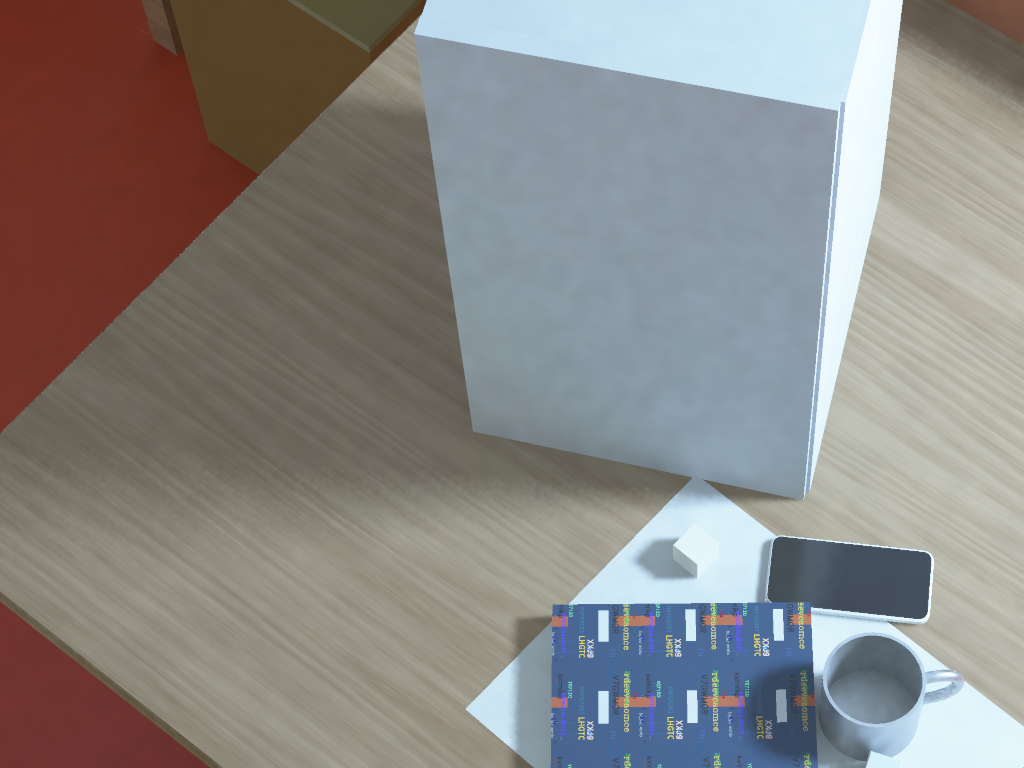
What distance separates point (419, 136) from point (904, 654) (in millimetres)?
743

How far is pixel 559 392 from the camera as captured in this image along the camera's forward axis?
228.5 centimetres

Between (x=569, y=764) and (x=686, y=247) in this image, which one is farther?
(x=569, y=764)

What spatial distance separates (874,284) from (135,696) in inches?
31.27

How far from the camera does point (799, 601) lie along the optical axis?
2.282 m

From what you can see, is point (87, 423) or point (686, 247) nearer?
point (686, 247)

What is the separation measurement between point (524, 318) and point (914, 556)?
42.2cm

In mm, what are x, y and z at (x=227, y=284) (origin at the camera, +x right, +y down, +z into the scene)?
(-276, -97, 2493)

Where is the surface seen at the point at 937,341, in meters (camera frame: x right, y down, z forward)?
(0.400, -0.040, 2.415)

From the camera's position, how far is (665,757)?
2199 millimetres

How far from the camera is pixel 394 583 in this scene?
7.622ft

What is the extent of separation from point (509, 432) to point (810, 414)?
31.4 cm

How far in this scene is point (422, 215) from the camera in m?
2.519

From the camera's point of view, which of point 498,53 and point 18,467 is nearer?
point 498,53

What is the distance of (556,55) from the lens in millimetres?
1853

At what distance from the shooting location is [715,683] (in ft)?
7.315

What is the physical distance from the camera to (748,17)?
73.26 inches
